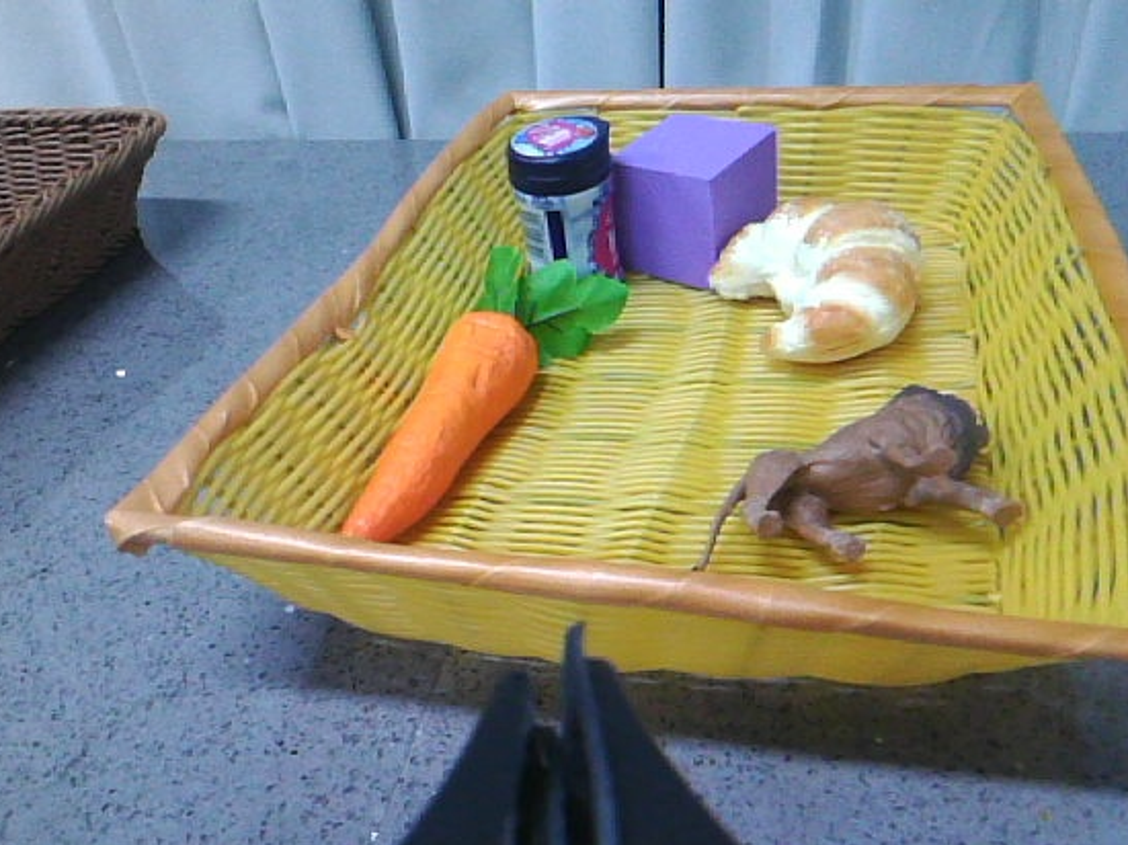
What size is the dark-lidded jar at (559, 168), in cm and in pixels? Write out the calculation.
Actual size ≈ 6.3 cm
Edges: (555, 118), (568, 257)
Size in the image = √((568 - 555)² + (257 - 118)²) = 140 px
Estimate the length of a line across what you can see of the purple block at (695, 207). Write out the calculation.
Actual size ≈ 8.6 cm
Edges: (695, 115), (695, 286)
Size in the image = 286 - 115 = 171 px
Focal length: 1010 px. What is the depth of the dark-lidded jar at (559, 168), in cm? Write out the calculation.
Depth = focal length × actual size / size in the image = 1010 × 6.3 / 140 = 45.5 cm
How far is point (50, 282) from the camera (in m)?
0.550
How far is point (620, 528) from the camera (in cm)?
35.8
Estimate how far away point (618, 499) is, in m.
0.371
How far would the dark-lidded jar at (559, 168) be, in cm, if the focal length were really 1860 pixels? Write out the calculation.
Depth = focal length × actual size / size in the image = 1860 × 6.3 / 140 = 83.7 cm
